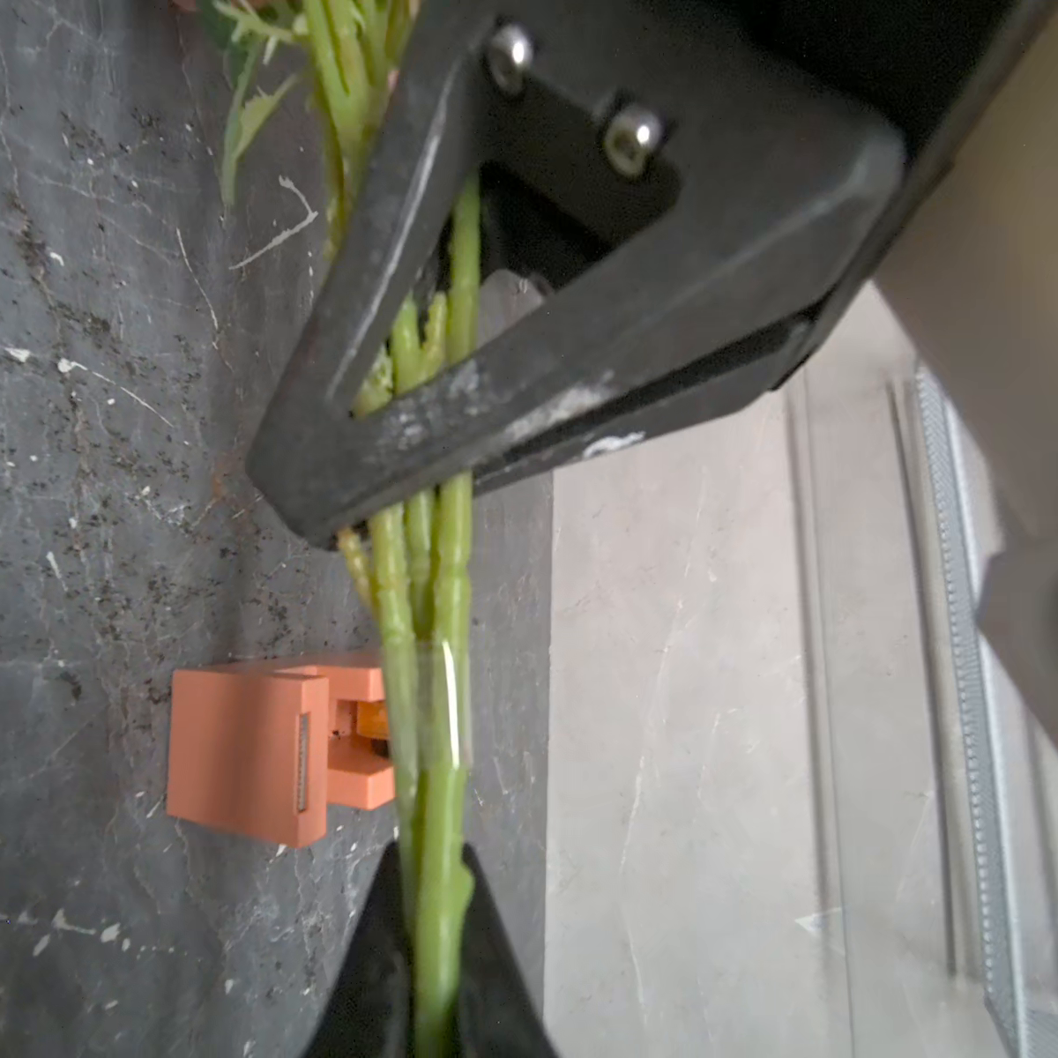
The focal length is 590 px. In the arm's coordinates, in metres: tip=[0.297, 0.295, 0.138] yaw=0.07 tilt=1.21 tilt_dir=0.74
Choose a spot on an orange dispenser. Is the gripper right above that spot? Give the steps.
Orange dispenser: pixel (273, 725)
Where the gripper would land: (6, 779)
Gap right in the picture ≈ 0.044 m
Gap up in the picture ≈ 0.011 m
Picture right, in the arm's axes = (cos(yaw), sin(yaw)) = (cos(0.07), sin(0.07)) = (0.998, 0.070)
Picture up, in the arm's axes = (-sin(yaw), cos(yaw)) = (-0.070, 0.998)
Move = gap right × picture right + gap up × picture up = 0.044 × (0.998, 0.070) + 0.011 × (-0.070, 0.998) = (0.043, 0.014) m
New position = tip + move = (0.297, 0.295) + (0.043, 0.014) = (0.340, 0.309) m
Distance to move = √(0.043² + 0.014²) = 0.045 m
Lined up (within 0.02 m)? 0.045 ≥ 0.02, so no
